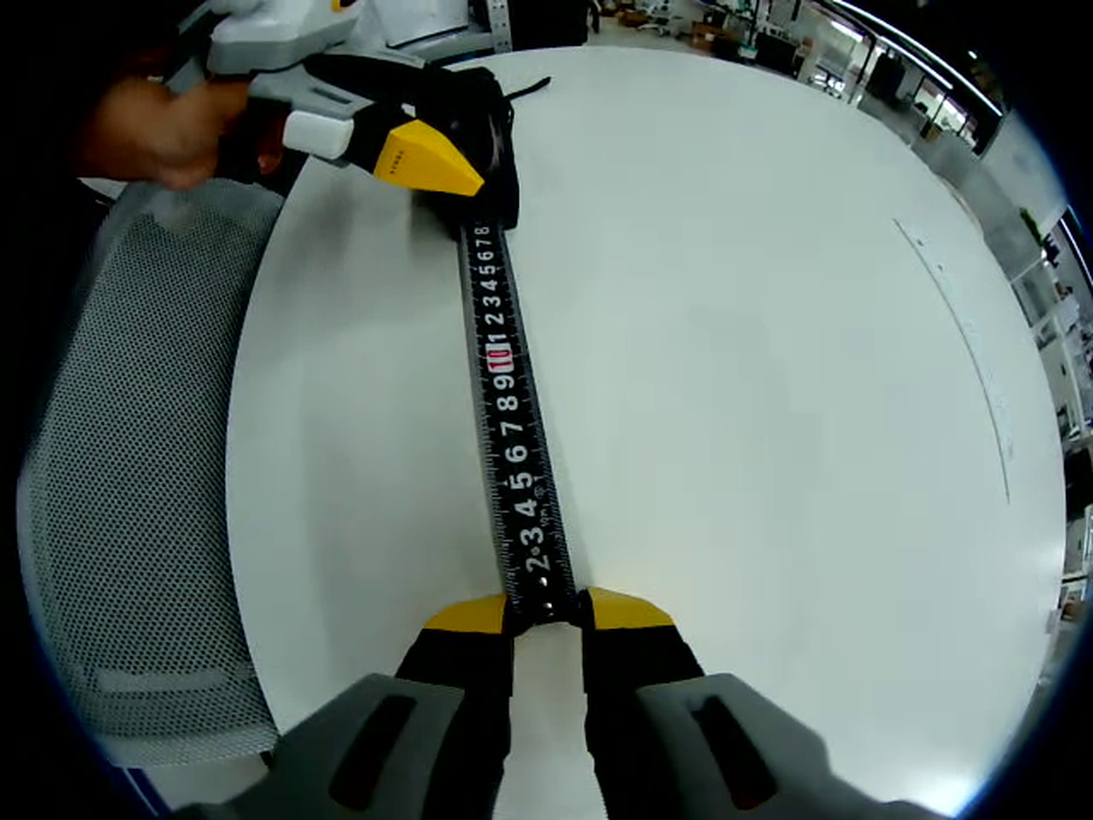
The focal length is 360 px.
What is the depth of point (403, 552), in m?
0.132
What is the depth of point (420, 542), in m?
0.133
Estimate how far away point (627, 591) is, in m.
0.125
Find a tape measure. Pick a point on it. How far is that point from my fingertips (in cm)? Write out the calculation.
Where the fingertips would meet: pixel (562, 588), depth ≈ 12.5 cm
Tape measure: pixel (525, 513), depth ≈ 11.9 cm
Ahead = object depth - fingertip depth = 11.9 - 12.5 = -0.6 cm
Right of the fingertips ≈ -1.3 cm
Down from the fingertips ≈ -3.2 cm
Total distance = sqrt(ahead^2 + right^2 + down^2) = sqrt((-0.6)^2 + (-1.3)^2 + (-3.2)^2) = 3.5 cm
